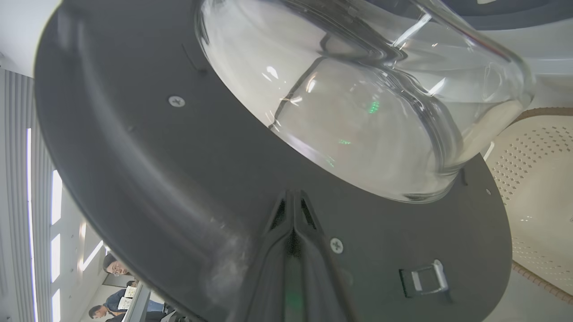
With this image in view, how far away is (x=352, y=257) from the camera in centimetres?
12.7

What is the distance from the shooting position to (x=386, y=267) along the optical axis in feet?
0.433

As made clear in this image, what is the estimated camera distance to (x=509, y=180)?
47.9 cm

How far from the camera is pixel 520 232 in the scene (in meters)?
0.433

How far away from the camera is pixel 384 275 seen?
129mm

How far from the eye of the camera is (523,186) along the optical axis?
0.450 meters

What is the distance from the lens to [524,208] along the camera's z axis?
17.27 inches
